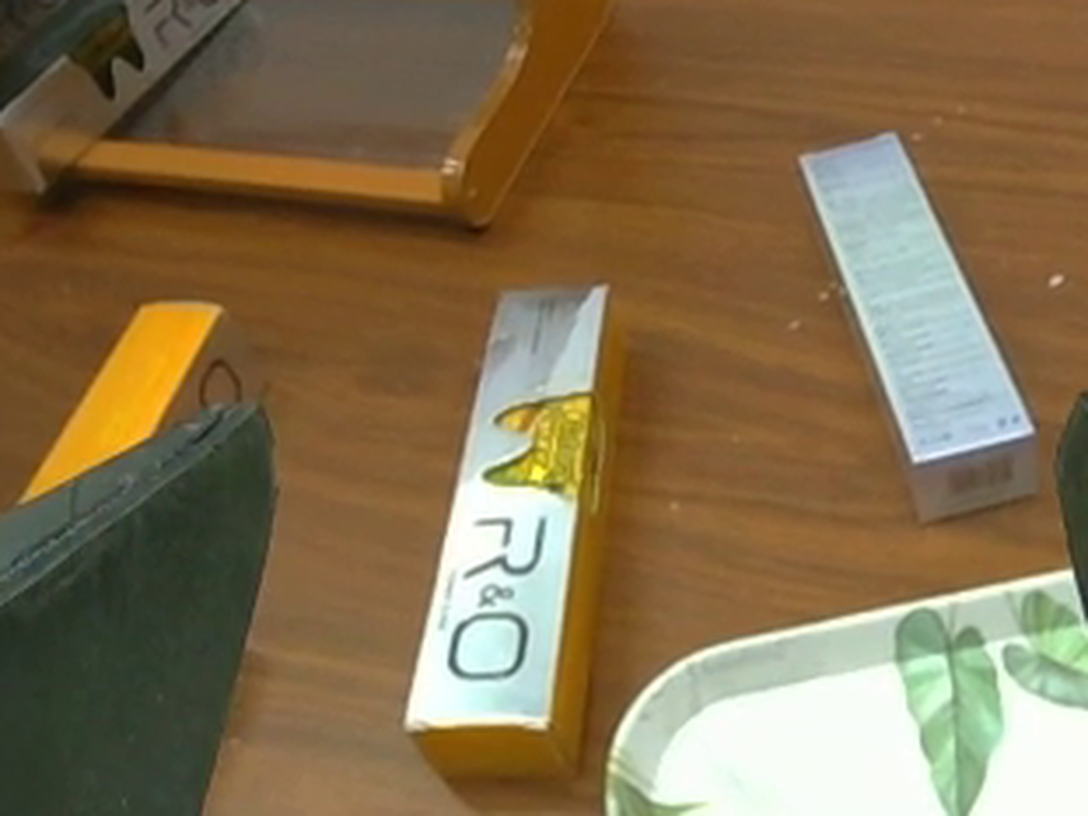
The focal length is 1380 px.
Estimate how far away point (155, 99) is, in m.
0.754
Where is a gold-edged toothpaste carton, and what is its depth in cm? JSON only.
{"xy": [495, 705], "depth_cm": 42.9}
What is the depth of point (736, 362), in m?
0.563
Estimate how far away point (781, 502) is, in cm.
51.1
